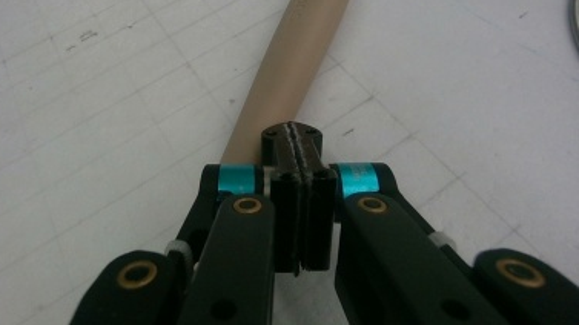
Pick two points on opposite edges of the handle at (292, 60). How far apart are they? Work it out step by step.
Actual span ≈ 1.7 cm
Endpoints: (268, 49), (316, 72)
Span in the image = √((316 − 268)² + (72 − 49)²) = 53 px
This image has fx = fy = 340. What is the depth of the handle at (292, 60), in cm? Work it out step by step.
Depth = focal length × actual span / span in the image = 340 × 1.7 / 53 = 10.9 cm
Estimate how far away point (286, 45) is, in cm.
10.1
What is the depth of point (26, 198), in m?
0.12
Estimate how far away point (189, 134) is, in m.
0.12
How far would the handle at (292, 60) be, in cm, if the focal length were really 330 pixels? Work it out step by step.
Depth = focal length × actual span / span in the image = 330 × 1.7 / 53 = 10.6 cm
